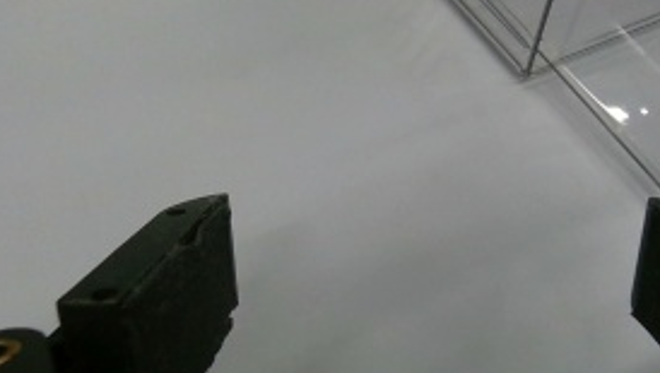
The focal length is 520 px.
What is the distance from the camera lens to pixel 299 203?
0.15m

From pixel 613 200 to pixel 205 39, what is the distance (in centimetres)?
14.3

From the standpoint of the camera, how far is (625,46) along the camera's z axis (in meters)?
0.17

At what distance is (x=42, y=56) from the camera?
0.19 meters

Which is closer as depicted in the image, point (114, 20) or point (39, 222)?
point (39, 222)

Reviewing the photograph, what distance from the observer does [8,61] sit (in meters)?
0.19

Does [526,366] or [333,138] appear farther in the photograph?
[333,138]

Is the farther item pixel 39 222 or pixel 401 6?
pixel 401 6

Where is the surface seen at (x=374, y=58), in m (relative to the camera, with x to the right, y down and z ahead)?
(0.015, -0.043, 0.177)

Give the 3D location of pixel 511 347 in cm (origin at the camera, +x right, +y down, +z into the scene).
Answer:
(4.4, 3.9, 12.2)

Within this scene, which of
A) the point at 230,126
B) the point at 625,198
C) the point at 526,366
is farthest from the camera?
the point at 230,126

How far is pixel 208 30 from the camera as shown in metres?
0.19

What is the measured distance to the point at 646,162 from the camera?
0.15m

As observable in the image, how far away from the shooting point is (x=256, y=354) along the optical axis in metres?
0.13

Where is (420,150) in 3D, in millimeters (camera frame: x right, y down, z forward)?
(27, -11, 156)

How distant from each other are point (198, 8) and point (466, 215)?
0.408 feet

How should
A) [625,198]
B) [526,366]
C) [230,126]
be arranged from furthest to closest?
[230,126]
[625,198]
[526,366]

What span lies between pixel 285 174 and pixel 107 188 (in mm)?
51

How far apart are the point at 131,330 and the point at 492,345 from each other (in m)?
0.09

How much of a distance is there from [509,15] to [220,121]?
0.356 feet

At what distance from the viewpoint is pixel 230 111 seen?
0.554 feet

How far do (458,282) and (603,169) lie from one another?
0.06m

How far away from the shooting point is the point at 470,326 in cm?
12.6
